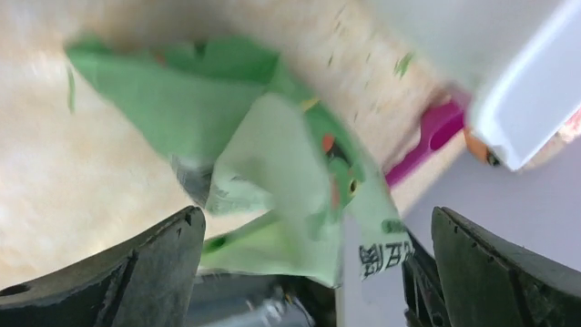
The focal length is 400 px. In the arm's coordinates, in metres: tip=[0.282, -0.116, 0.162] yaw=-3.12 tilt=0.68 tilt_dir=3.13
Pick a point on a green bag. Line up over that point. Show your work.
Green bag: at (260, 151)
Spot straight below the gripper: (170, 61)
Offset right in the image ~ 0.007 m
Offset up in the image ~ -0.011 m
Image right, in the arm's axes = (cos(yaw), sin(yaw)) = (cos(-3.12), sin(-3.12)) = (-1.000, -0.022)
Image up, in the arm's axes = (-sin(yaw), cos(yaw)) = (0.022, -1.000)
Move = offset right * image right + offset up * image up = 0.007 * (-1.000, -0.022) + (-0.011) * (0.022, -1.000) = (-0.007, 0.011) m
New position = tip + move = (0.282, -0.116) + (-0.007, 0.011) = (0.275, -0.105) m
Length of the move = sqrt((-0.007)**2 + 0.011**2) = 0.013 m
Lined up already (within 0.02 m)? 0.013 < 0.02, so yes
